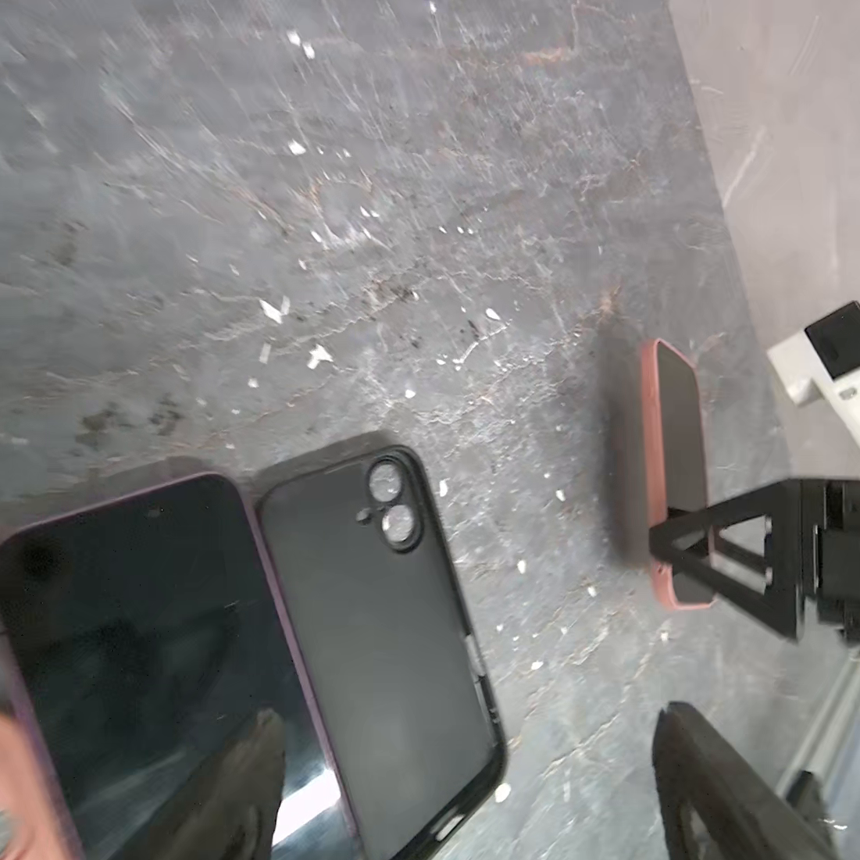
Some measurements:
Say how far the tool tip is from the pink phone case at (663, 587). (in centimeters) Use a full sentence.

The gap between the jaw tips and the pink phone case at (663, 587) is about 23.0 cm.

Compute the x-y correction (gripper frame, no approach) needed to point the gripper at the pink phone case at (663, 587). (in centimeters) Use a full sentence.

The in-plane displacement from the gripper axis to the pink phone case at (663, 587) amounts to 10.9 cm right and 11.2 cm down.

